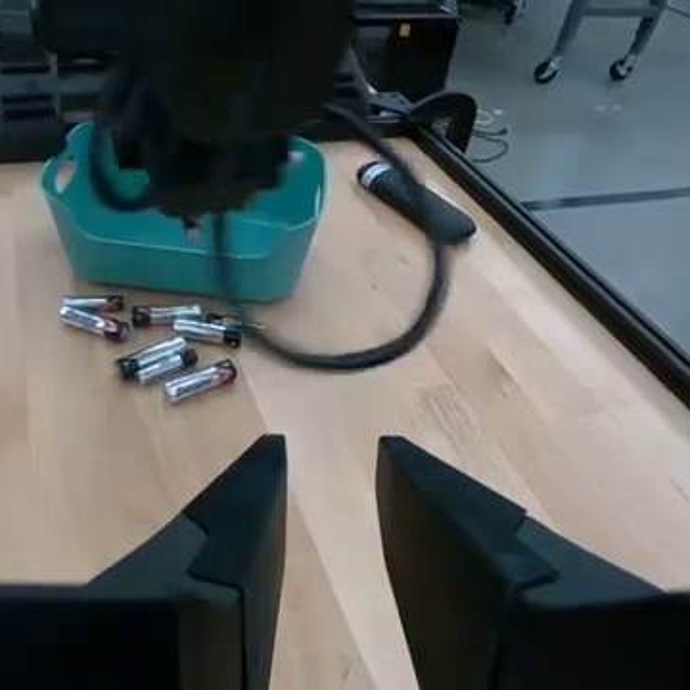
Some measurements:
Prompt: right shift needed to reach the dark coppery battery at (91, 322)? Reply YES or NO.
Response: NO.

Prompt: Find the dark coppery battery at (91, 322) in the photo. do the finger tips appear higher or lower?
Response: Lower.

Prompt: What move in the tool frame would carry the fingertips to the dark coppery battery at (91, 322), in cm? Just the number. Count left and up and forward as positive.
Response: [+14.1, -8.1, +31.8]

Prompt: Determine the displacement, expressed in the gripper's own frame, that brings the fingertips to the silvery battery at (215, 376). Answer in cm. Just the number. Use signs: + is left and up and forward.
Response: [+5.1, -10.6, +28.2]

